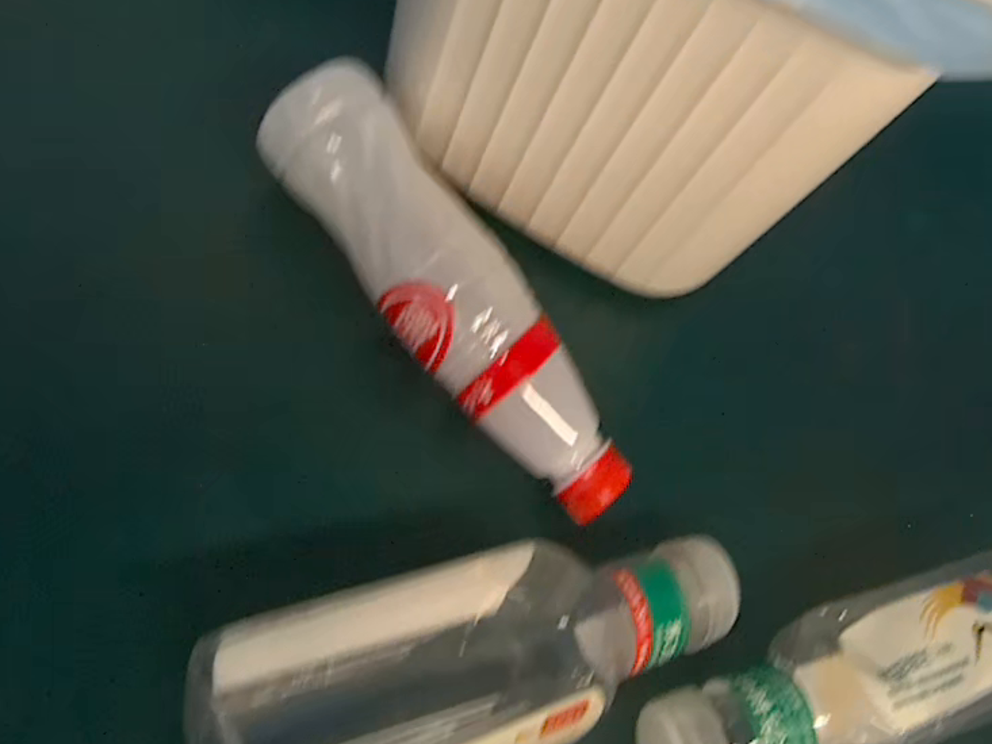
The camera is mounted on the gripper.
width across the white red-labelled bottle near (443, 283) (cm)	5
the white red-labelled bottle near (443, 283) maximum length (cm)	21
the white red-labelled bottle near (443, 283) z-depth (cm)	37
